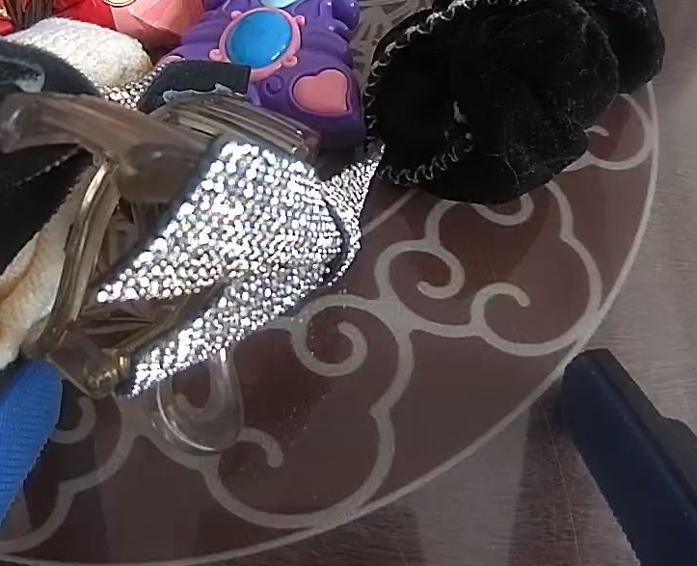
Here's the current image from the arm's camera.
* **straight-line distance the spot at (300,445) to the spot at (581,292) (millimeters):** 72
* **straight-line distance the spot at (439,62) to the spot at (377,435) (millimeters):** 79
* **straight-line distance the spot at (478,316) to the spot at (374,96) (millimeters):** 54
